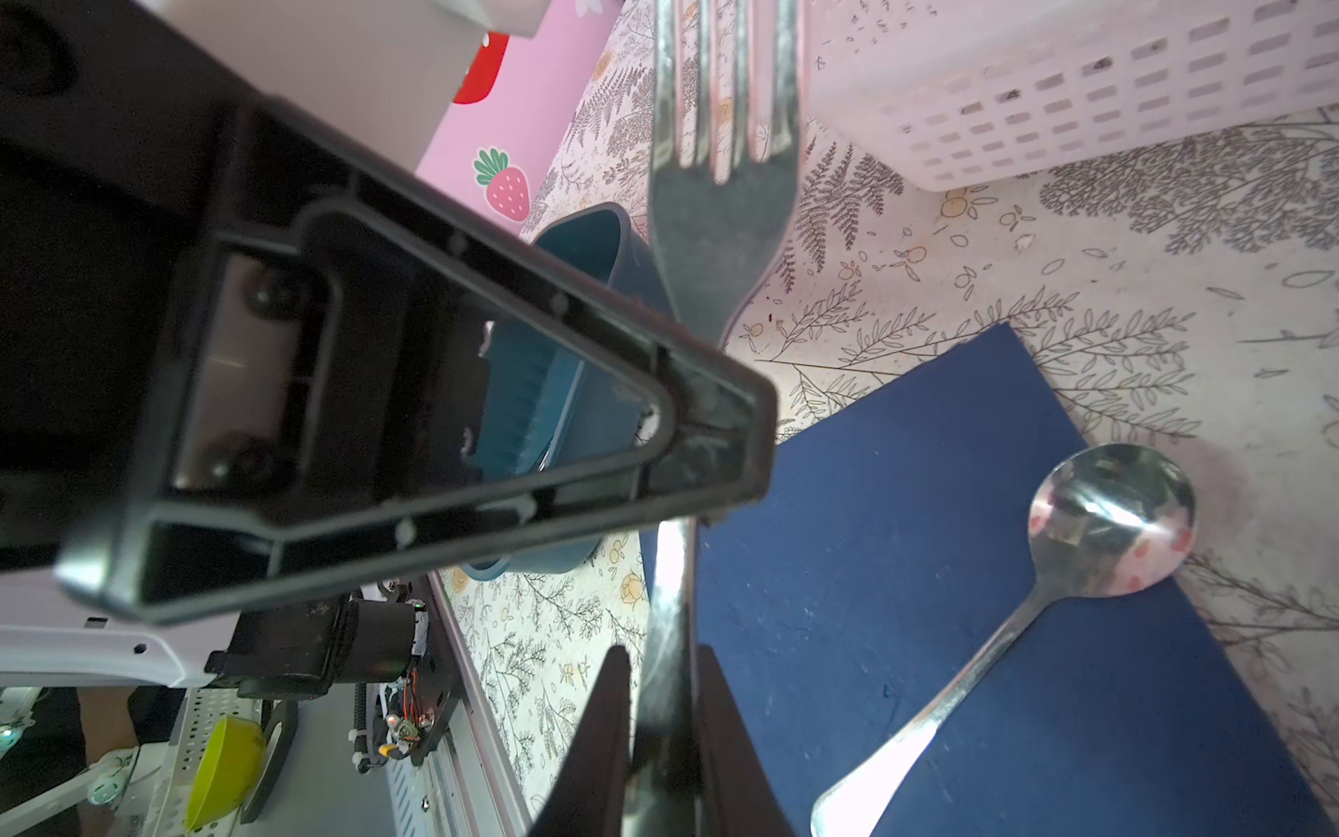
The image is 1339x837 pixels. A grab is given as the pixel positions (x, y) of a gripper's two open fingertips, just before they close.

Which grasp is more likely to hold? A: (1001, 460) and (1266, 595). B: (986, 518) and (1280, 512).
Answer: A

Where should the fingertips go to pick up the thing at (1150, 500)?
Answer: [[996, 445], [1294, 603]]

